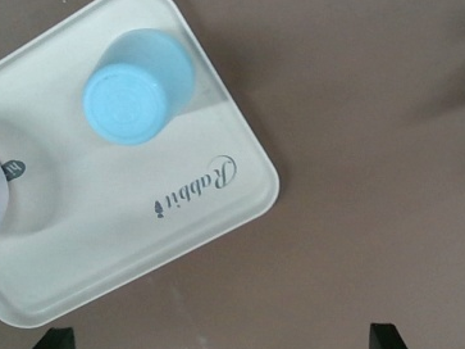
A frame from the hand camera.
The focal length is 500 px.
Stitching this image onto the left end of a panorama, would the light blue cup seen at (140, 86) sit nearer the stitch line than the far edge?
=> no
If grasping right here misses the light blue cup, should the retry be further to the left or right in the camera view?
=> left
